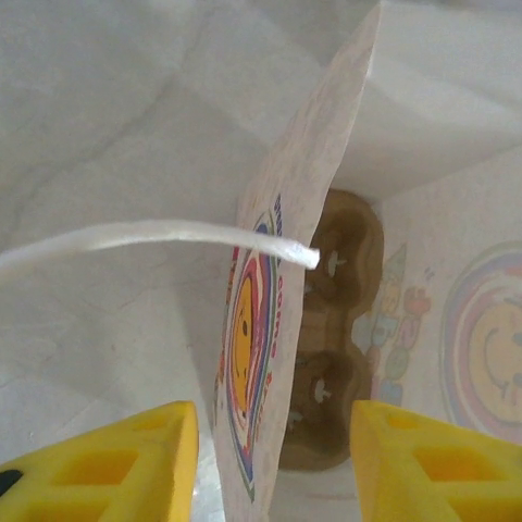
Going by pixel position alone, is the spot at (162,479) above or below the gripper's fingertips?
below

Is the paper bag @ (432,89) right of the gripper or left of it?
right

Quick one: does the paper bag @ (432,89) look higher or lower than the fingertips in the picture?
higher

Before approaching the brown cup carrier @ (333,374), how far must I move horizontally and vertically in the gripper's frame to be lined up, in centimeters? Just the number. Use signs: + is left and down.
(-5.2, 16.6)

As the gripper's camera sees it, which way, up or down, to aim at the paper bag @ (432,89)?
up

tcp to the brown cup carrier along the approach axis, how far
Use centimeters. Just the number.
20.8

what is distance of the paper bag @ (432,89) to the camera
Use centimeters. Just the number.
16.0

